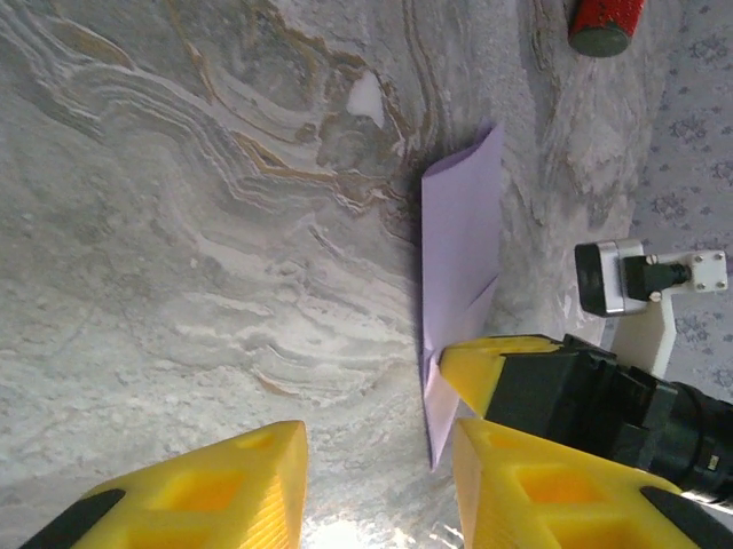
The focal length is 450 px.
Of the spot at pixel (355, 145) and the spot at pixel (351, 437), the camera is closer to the spot at pixel (355, 145).
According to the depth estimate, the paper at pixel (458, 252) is 25.1 centimeters from the camera.
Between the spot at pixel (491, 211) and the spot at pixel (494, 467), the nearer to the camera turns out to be the spot at pixel (494, 467).
